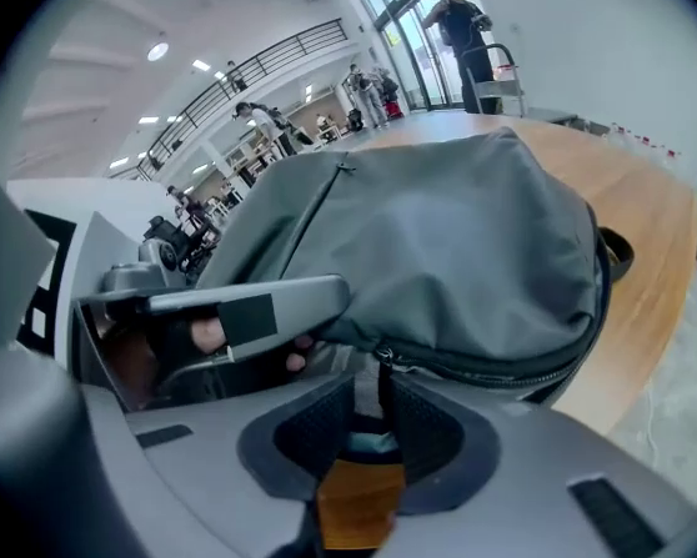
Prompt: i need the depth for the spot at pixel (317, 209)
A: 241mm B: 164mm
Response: A

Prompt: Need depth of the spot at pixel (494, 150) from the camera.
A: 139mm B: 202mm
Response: A

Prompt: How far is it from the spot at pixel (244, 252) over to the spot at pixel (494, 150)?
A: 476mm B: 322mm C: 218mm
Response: B

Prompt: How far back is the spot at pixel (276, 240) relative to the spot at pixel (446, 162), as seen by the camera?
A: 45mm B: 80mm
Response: B

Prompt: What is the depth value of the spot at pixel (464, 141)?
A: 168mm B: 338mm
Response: A

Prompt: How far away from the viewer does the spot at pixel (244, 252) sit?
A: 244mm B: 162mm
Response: A

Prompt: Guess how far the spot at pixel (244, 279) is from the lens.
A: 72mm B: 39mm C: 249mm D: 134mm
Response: C

